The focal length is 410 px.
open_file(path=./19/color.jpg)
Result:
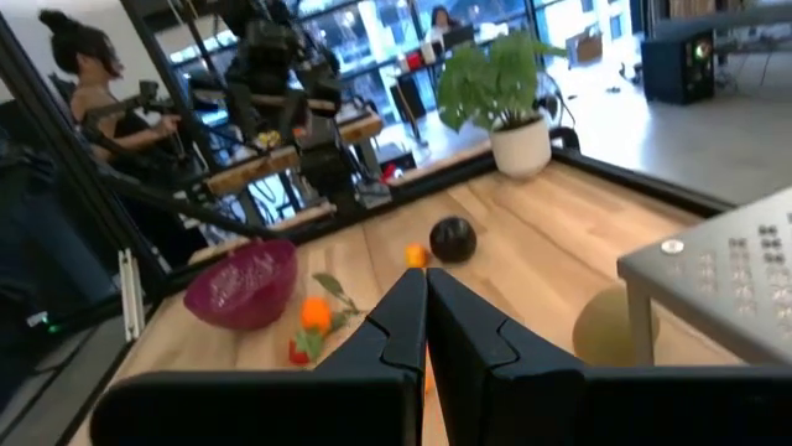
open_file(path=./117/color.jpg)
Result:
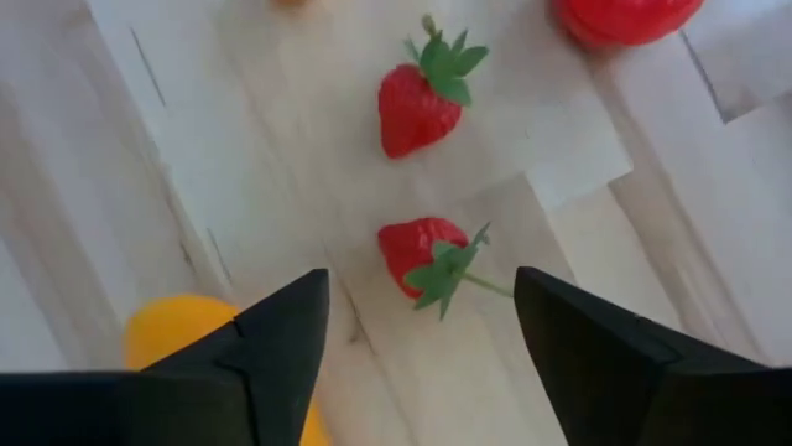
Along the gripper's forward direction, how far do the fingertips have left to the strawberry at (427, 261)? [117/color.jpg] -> 1.2 inches.
